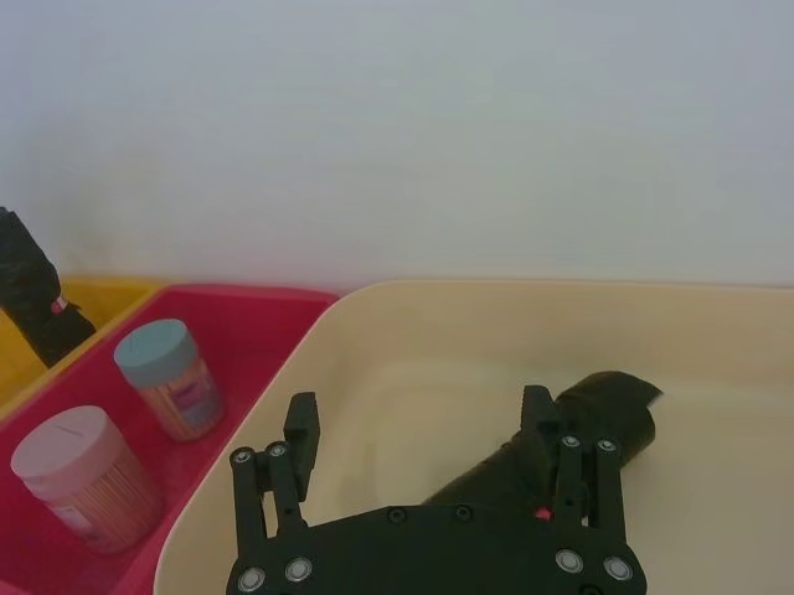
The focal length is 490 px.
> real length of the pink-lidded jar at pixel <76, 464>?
89 mm.
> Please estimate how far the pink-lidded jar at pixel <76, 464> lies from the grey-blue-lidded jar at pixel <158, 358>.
80 mm.
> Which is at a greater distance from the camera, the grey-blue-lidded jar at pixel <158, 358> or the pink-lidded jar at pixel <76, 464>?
The grey-blue-lidded jar.
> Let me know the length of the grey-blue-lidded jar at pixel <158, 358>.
89 mm.
